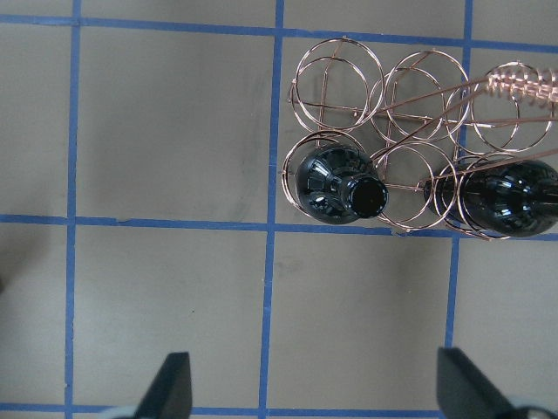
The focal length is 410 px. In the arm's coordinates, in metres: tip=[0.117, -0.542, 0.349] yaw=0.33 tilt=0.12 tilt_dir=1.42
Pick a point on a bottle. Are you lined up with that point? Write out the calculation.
Bottle: at (340, 188)
Going straight down, the gripper lands at: (278, 258)
Gap right in the image ≈ 0.036 m
Gap up in the image ≈ 0.073 m
Image right, in the arm's axes = (cos(yaw), sin(yaw)) = (cos(0.33), sin(0.33)) = (0.946, 0.324)
Image up, in the arm's axes = (-sin(yaw), cos(yaw)) = (-0.324, 0.946)
Move = gap right * image right + gap up * image up = 0.036 * (0.946, 0.324) + 0.073 * (-0.324, 0.946) = (0.010, 0.081) m
New position = tip + move = (0.117, -0.542) + (0.010, 0.081) = (0.127, -0.461) m
Distance to move = sqrt(0.010^2 + 0.081^2) = 0.082 m
Lined up (within 0.02 m)? 0.082 >= 0.02, so no
